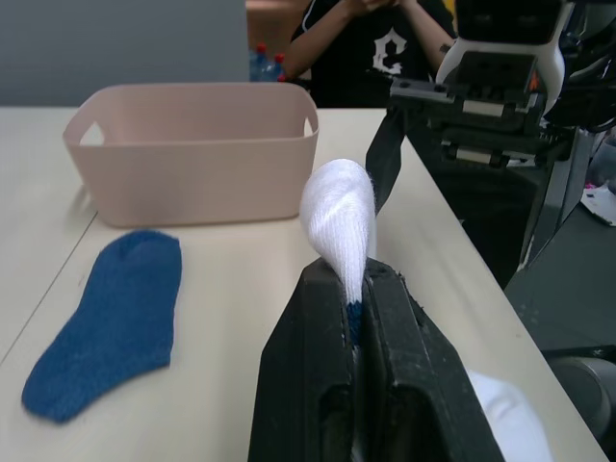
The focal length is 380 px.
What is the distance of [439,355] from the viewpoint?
0.204 ft

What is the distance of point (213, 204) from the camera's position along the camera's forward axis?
0.368m

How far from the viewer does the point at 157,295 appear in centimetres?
30.4

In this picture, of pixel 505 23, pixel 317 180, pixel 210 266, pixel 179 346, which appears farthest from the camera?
pixel 210 266

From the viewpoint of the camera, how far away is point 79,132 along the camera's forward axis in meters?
0.364

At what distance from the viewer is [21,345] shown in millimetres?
275

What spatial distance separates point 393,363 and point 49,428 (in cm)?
26.0

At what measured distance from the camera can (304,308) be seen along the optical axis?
0.219ft

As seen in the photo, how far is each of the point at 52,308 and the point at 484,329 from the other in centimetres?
34.6

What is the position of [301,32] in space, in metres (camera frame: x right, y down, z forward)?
(-0.013, -0.544, 1.026)

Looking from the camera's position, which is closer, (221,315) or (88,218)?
(221,315)

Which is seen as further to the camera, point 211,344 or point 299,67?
point 299,67

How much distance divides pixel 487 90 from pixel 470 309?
0.192 meters

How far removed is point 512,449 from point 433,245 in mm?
190

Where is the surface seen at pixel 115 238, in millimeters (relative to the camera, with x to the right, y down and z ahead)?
(-189, 7, 374)

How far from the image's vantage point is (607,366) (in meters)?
0.364

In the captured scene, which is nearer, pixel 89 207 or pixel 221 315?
pixel 221 315

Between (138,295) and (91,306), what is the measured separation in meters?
0.034

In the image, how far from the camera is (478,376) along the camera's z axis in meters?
0.259

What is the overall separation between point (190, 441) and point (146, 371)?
0.187 feet

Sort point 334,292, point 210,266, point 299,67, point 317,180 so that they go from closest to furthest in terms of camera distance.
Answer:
point 334,292 → point 317,180 → point 210,266 → point 299,67

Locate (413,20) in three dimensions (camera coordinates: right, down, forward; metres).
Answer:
(0.268, -0.528, 0.937)

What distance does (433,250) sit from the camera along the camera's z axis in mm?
368
